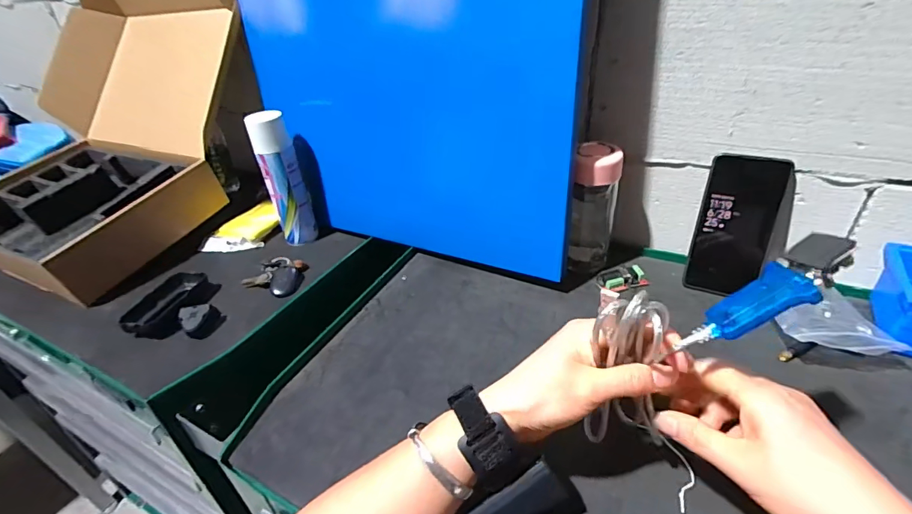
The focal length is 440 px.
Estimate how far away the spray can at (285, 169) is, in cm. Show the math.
Edge pixels: (260, 111), (305, 243)
True size ≈ 20.8 cm
Size in the image = √((305 − 260)² + (243 − 111)²) = 139 px
Depth = focal length × true size / size in the image = 440 × 20.8 / 139 = 65.8 cm
